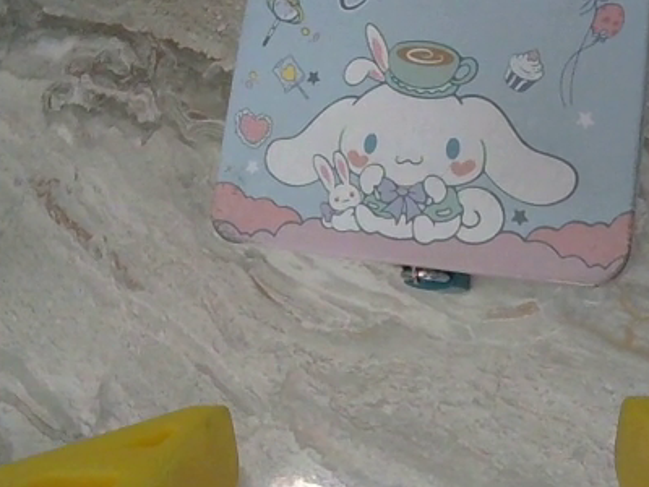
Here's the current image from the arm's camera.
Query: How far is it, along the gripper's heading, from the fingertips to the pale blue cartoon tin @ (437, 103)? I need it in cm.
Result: About 16.7cm, forward only.
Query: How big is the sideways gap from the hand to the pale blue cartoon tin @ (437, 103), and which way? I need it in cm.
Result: Maybe 0.5cm to the right.
